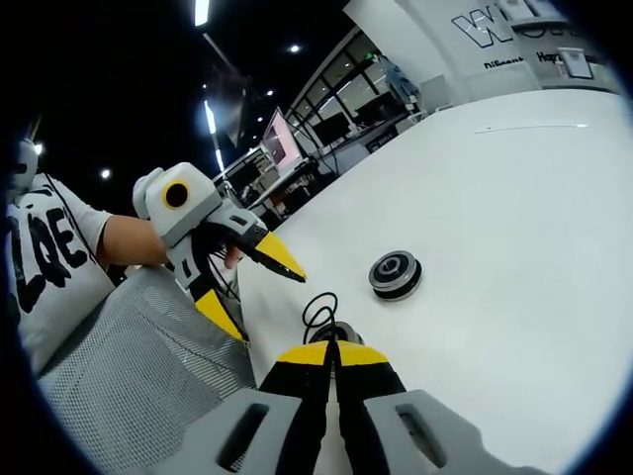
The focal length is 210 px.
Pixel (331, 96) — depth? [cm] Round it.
351 centimeters
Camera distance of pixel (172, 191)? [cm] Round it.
15 centimeters
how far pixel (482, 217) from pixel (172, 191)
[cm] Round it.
29 centimeters
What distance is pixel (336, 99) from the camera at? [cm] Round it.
348 centimeters
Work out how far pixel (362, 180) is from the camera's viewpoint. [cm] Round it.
51 centimeters
